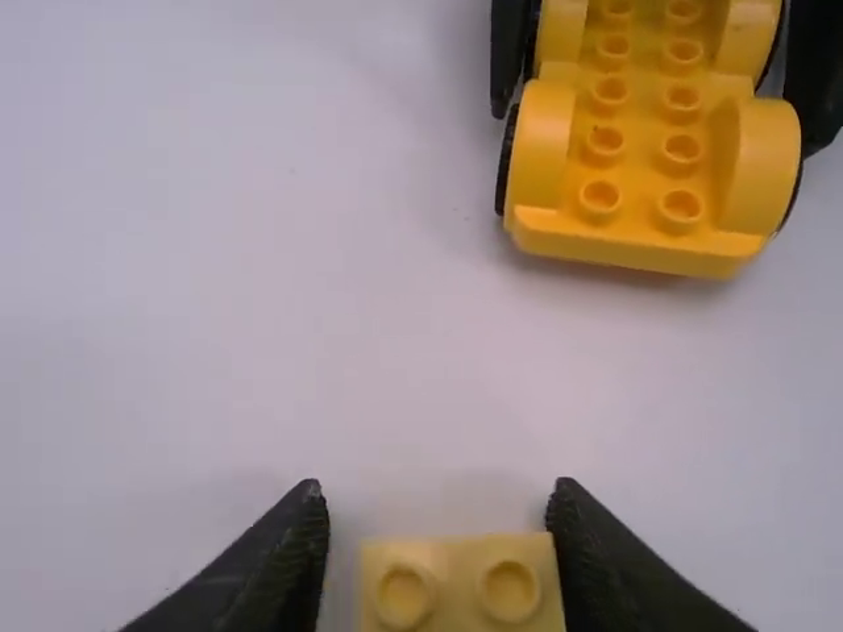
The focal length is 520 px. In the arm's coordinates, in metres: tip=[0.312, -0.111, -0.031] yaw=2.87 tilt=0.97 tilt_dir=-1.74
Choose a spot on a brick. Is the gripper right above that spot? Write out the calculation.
Brick: at (461, 585)
Where the gripper would land: (442, 515)
Error right in the picture ≈ 0.006 m
Error up in the picture ≈ -0.013 m
Picture right, in the arm's axes = (cos(yaw), sin(yaw)) = (cos(2.87), sin(2.87)) = (-0.963, 0.268)
Picture up, in the arm's axes = (-sin(yaw), cos(yaw)) = (-0.268, -0.963)
Move = error right × picture right + error up × picture up = 0.006 × (-0.963, 0.268) + (-0.013) × (-0.268, -0.963) = (-0.002, 0.014) m
Goal = tip + move = (0.312, -0.111) + (-0.002, 0.014) = (0.310, -0.097) m
Distance to move = √((-0.002)² + 0.014²) = 0.014 m
Lined up (within 0.02 m)? 0.014 < 0.02, so yes
